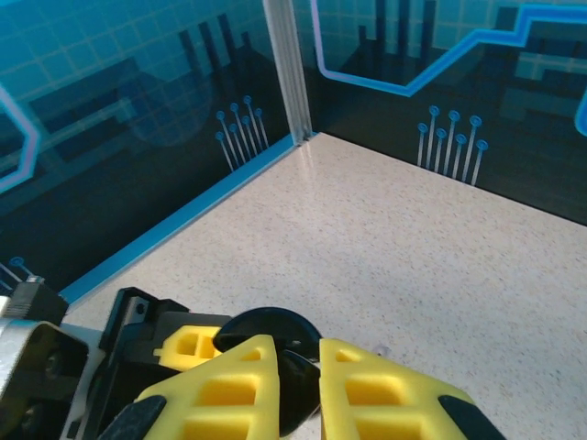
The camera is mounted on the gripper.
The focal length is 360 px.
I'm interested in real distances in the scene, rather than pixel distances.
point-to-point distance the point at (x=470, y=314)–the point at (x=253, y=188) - 473 mm
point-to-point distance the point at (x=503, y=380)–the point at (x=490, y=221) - 267 mm
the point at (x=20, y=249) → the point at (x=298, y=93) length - 630 mm
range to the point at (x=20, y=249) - 588 mm
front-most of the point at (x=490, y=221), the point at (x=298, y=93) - the point at (x=490, y=221)
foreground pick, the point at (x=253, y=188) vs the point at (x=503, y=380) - the point at (x=503, y=380)
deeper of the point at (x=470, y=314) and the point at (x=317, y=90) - the point at (x=317, y=90)
